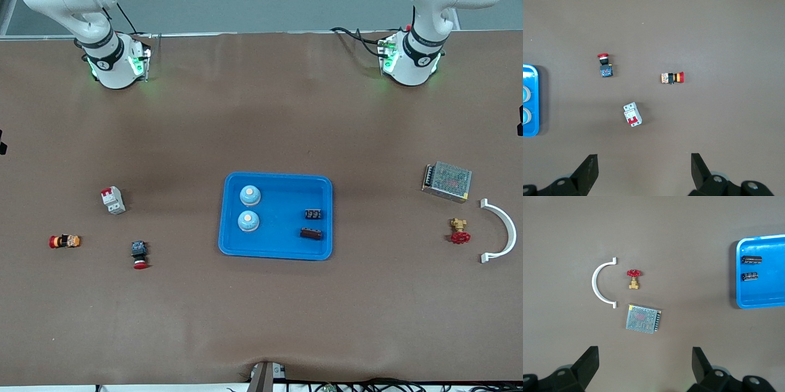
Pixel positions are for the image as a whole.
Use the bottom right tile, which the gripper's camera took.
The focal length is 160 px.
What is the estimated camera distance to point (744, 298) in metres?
0.63

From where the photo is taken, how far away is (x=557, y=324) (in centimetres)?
67.4

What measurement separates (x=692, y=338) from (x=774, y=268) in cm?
41.9

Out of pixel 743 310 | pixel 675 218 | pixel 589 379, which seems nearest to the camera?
pixel 589 379

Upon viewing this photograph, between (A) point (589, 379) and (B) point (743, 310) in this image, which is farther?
(B) point (743, 310)

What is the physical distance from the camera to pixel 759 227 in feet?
1.92

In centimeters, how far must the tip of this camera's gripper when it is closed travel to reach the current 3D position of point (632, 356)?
57.0

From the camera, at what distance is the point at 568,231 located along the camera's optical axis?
60.6cm

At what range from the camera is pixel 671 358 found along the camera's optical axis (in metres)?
0.68

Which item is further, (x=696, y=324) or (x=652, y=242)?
(x=696, y=324)

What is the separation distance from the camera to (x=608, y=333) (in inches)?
26.52

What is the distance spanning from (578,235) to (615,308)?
1.033 ft

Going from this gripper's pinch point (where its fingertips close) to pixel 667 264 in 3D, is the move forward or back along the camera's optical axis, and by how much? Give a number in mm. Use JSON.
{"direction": "forward", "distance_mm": 453}

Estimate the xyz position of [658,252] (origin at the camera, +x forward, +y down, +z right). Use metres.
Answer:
(0.610, -0.167, 0.015)

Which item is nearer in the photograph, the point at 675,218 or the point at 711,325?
the point at 675,218

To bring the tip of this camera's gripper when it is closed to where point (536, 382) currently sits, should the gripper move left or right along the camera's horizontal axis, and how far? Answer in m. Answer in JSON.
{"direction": "left", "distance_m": 0.065}

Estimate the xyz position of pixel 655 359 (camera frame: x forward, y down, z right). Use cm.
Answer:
(68.7, 27.8, 0.1)

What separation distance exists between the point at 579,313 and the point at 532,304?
20.3 cm

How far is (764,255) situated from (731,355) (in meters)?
0.42

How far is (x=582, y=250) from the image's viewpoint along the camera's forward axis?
2.026ft

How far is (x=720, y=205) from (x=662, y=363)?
2.197 ft

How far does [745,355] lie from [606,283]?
657 mm

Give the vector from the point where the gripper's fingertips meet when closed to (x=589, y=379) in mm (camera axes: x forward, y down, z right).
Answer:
(-34, 7, -44)

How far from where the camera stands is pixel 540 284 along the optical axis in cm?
64.6

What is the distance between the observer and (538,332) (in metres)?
0.68

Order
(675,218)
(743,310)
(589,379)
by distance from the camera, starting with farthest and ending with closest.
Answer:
(743,310) → (675,218) → (589,379)

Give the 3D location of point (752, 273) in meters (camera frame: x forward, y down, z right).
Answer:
(0.585, -0.083, 0.363)
